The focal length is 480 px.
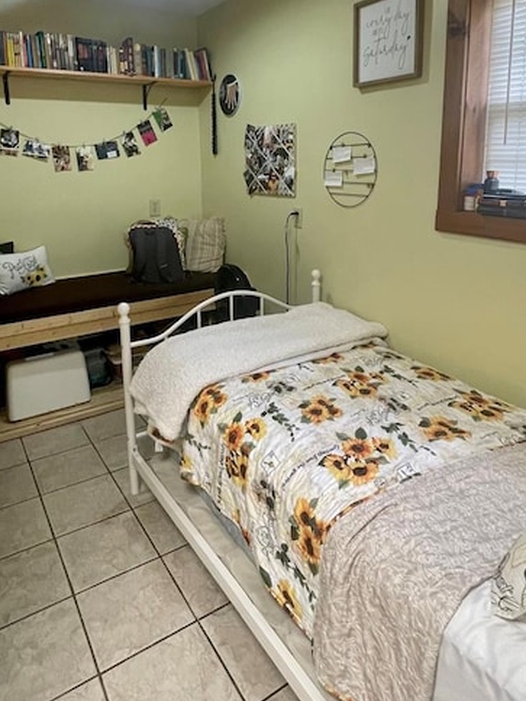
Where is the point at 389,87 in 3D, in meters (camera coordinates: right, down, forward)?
(0.55, -1.16, 1.90)

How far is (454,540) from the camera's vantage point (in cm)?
120

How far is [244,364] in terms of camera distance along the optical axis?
1.93 metres

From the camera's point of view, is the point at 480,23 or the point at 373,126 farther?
the point at 373,126

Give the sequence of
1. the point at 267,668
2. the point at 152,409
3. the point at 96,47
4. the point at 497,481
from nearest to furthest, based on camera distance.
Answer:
the point at 497,481
the point at 267,668
the point at 152,409
the point at 96,47

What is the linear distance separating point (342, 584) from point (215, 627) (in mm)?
700

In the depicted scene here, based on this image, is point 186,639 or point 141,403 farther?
point 141,403

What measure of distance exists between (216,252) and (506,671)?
8.41ft

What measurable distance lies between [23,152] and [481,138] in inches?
99.2

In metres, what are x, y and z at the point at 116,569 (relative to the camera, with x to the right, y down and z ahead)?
(-0.54, 0.76, 1.97)

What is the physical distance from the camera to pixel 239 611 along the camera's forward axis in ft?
5.52

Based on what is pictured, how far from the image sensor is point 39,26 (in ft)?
8.07

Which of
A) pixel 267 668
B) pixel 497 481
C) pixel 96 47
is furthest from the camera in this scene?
pixel 96 47

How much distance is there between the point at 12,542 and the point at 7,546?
22 millimetres

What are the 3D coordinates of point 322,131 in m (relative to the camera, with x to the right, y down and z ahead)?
(0.31, -1.13, 2.26)

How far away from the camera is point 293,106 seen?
2.37m

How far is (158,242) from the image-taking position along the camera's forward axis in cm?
285

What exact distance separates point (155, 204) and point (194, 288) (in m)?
0.75

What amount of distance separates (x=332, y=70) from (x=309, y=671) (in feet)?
7.45

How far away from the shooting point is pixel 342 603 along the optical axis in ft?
4.18

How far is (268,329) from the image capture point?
223cm

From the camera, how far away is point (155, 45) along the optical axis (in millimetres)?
2796

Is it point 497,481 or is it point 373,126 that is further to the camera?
point 373,126
